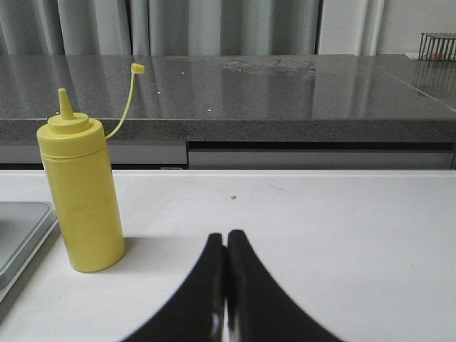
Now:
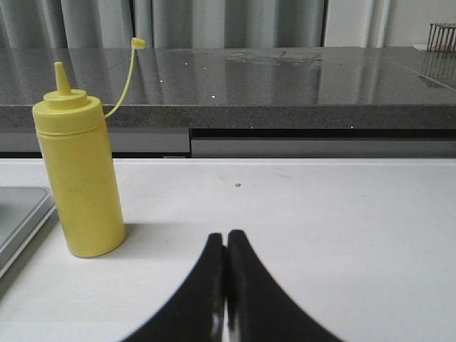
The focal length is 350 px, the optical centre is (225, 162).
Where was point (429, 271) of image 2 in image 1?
[414, 284]
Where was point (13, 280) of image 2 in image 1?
[18, 295]
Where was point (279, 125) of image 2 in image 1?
[274, 138]
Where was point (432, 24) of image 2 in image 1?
[423, 33]
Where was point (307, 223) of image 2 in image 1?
[300, 236]
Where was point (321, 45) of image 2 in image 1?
[315, 53]
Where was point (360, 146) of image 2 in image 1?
[352, 158]
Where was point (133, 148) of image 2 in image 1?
[131, 160]
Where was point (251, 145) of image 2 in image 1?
[247, 157]
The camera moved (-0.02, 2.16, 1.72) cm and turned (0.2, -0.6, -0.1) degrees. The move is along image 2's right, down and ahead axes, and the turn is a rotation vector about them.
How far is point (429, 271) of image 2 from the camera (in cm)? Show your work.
Same point in image 1: (414, 284)
Lens distortion: small
Without the rotation = (414, 284) rotated by (-0.2, 0.6, 0.1) degrees = (419, 286)
Disparity in y = 286 - 271 = 15 px
Pixels from centre = 286 - 162 = 124 px
Depth = (focal length × move down - pixels from centre × move ahead) / disparity = (350 × 2.16 - 124 × 1.72) / 15 = (756 - 213.28) / 15 = 542.72 / 15 = 36.2 cm
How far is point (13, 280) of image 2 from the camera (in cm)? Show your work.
Same point in image 1: (18, 295)
Lens distortion: small
Without the rotation = (18, 295) rotated by (-0.2, 0.6, 0.1) degrees = (22, 295)
Disparity in y = 295 - 280 = 15 px
Pixels from centre = 295 - 162 = 133 px
Depth = (focal length × move down - pixels from centre × move ahead) / disparity = (350 × 2.16 - 133 × 1.72) / 15 = (756 - 228.76) / 15 = 527.24 / 15 = 35.1 cm
